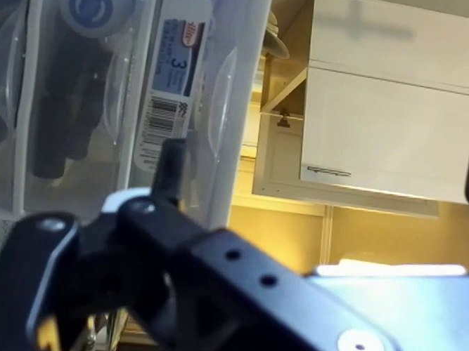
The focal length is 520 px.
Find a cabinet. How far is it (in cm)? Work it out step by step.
Location: (429, 129)
Edge pixels: (402, 201), (423, 9)
Size in pixels = sqrt((423 - 402)^2 + (201 - 9)^2) = 193 px
True size: about 71.6 cm
Depth = focal length * true size / size in pixels = 520 * 71.6 / 193 = 192.9 cm
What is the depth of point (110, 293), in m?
0.116
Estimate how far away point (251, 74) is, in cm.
27.2
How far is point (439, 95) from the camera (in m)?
1.887
